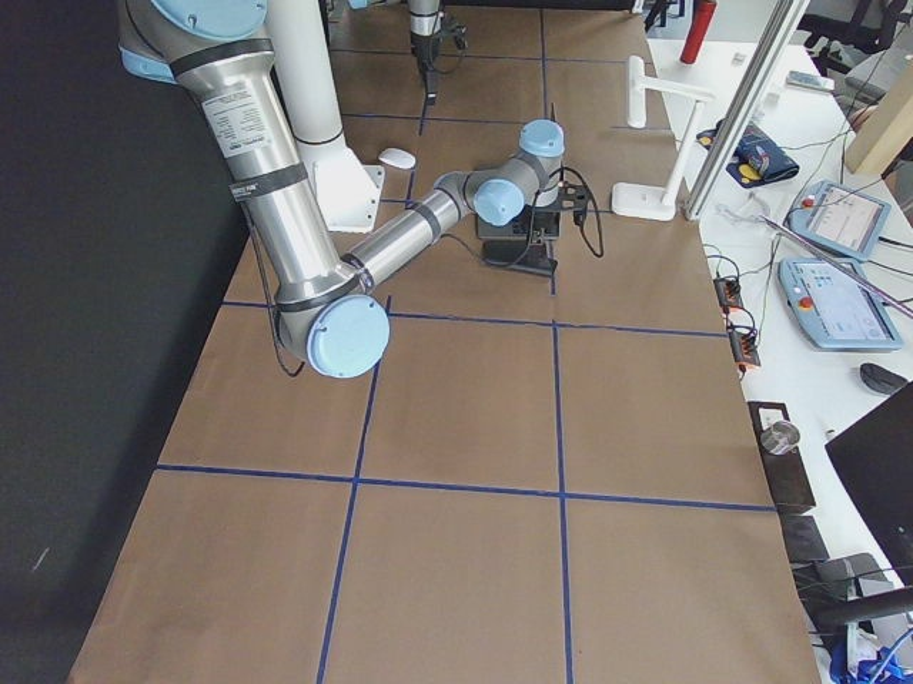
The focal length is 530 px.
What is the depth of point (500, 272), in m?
1.331
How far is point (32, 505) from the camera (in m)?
0.847
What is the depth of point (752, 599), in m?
0.906
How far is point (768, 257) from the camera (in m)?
1.504
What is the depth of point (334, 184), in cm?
137.0
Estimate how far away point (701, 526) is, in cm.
97.5
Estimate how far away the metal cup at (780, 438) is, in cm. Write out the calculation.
Endpoints: (768, 426), (793, 450)
True size: about 6.8 cm
Size in the image = sqrt((793 - 768)^2 + (450 - 426)^2) = 35 px
Distance = focal length * true size / size in the image = 530 * 6.8 / 35 = 103.0 cm
